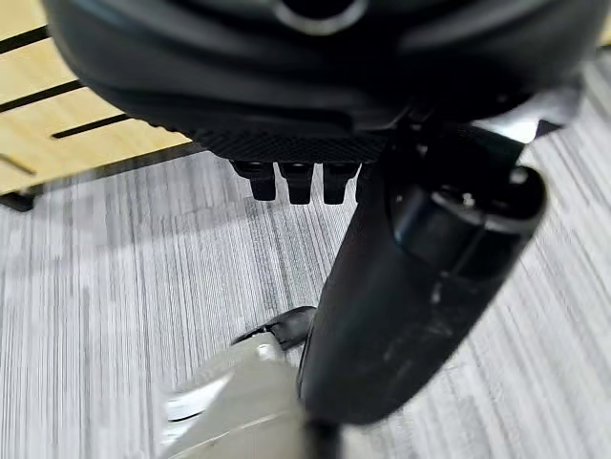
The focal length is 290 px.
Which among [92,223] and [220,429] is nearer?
[220,429]

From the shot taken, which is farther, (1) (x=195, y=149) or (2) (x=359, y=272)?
(1) (x=195, y=149)

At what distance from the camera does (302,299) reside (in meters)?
0.625

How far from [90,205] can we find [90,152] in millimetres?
180

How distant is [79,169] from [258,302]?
0.518 m

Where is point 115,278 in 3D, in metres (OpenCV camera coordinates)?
(-0.477, 0.087, 0.682)

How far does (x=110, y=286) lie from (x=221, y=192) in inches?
13.16

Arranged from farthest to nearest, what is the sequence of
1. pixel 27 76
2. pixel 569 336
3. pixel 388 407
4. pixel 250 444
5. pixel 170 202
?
pixel 170 202
pixel 569 336
pixel 27 76
pixel 250 444
pixel 388 407

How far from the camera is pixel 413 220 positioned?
0.159 ft

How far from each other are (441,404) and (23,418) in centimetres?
86.8

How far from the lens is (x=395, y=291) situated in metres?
0.054

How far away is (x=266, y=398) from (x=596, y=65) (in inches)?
42.60

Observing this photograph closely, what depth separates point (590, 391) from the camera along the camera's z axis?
52.8cm

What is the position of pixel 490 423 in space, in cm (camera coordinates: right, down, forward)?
(31.1, 32.9, 52.8)

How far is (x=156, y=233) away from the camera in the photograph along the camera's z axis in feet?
2.319

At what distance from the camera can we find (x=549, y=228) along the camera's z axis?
2.055 ft

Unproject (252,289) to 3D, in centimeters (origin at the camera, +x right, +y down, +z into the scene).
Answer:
(-14.8, 10.6, 64.3)

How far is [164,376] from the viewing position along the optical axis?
605mm

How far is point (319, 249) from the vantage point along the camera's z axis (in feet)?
2.152

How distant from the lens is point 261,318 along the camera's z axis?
622 millimetres

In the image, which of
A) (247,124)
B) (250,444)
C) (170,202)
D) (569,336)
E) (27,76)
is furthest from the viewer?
(170,202)

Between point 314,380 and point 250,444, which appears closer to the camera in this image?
point 314,380
